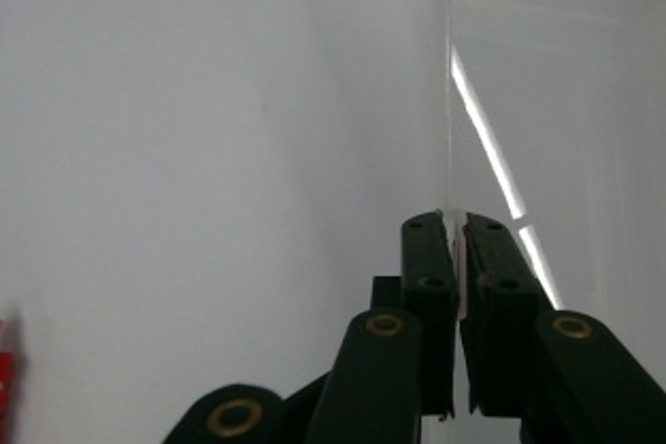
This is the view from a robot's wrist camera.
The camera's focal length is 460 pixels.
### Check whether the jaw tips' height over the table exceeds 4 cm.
yes

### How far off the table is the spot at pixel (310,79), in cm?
about 0.0 cm

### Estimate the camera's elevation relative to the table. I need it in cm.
about 15.7 cm

